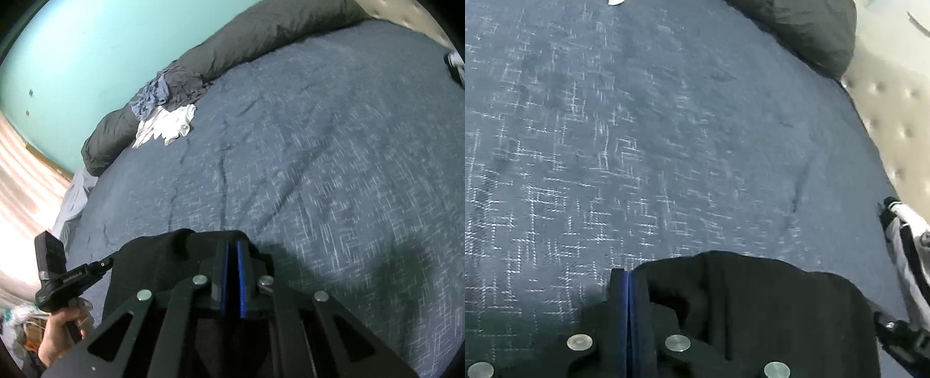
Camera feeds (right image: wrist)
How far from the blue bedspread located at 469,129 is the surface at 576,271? I get 10.5 cm.
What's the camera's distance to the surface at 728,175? It's about 32.3 cm away.
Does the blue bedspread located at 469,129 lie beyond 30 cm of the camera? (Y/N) N
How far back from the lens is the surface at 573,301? Maybe 15.1 cm.
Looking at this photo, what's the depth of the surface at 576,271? Estimated at 16.1 cm.
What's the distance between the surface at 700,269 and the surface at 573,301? They're about 6.9 cm apart.
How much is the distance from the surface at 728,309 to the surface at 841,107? 96.4 cm
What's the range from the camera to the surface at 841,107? Approximately 94.5 cm.
